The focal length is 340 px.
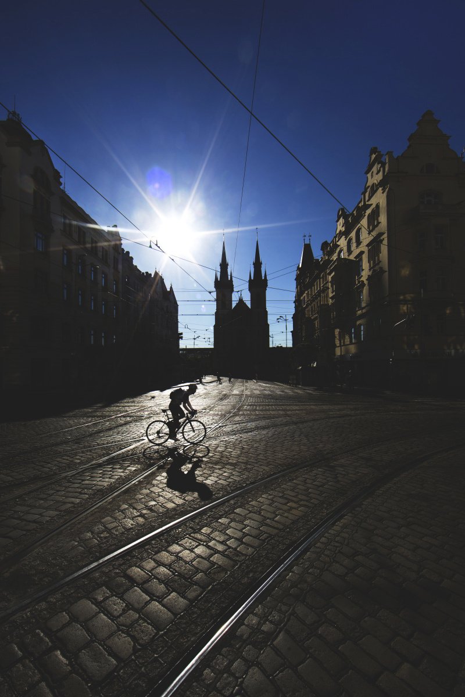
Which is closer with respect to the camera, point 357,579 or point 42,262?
point 357,579

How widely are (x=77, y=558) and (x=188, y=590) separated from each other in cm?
124

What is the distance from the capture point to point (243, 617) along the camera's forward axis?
8.42 ft

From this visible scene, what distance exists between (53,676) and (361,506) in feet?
12.4

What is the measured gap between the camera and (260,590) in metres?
2.85

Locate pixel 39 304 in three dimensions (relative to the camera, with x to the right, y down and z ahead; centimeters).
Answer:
(-1513, -345, 2636)

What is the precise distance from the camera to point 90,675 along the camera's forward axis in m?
2.07

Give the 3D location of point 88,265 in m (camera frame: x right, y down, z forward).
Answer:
(-14.15, -8.21, 33.03)

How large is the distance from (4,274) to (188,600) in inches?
1093

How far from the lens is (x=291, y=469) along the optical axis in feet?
20.2

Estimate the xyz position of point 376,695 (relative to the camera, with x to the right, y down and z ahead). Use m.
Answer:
(0.83, 2.00, 1.93)

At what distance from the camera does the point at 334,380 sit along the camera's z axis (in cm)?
3656

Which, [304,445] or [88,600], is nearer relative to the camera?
[88,600]

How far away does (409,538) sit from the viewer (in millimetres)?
3721

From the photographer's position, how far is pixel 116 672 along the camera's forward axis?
2.10m

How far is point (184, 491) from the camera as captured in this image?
509 centimetres

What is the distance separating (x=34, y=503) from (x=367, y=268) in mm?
32139

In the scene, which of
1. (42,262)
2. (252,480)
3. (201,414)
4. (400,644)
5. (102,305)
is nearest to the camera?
(400,644)

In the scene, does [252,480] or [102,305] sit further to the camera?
[102,305]

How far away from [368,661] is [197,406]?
15.5 m

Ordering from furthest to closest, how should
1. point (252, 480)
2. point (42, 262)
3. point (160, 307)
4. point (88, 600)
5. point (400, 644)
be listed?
point (160, 307)
point (42, 262)
point (252, 480)
point (88, 600)
point (400, 644)

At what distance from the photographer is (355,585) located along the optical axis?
2928mm

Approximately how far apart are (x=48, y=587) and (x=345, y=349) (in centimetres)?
3620
